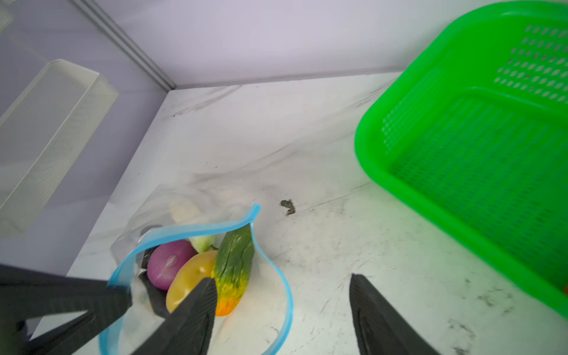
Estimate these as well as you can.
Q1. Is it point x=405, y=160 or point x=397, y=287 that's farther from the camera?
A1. point x=405, y=160

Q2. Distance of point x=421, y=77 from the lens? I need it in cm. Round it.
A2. 25

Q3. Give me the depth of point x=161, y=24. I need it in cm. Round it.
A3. 49

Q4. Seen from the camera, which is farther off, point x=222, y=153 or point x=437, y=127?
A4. point x=222, y=153

